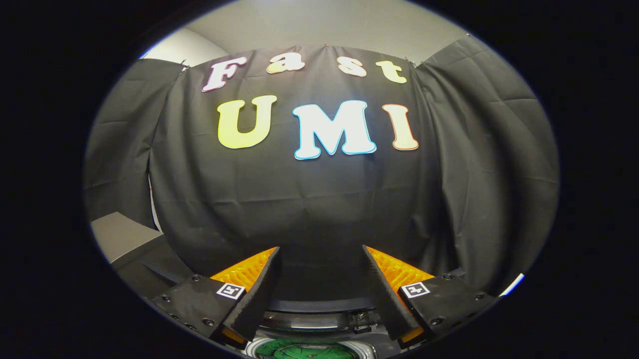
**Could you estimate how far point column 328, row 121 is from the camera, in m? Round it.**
The depth is 0.68 m.

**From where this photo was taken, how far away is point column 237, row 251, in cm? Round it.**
Approximately 67 cm.

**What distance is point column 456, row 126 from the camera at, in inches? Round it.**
Somewhere near 24 in.

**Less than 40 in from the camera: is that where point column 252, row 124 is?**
Yes.

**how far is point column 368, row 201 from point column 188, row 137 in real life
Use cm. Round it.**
99 cm

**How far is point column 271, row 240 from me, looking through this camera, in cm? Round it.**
The camera is 68 cm from point column 271, row 240.

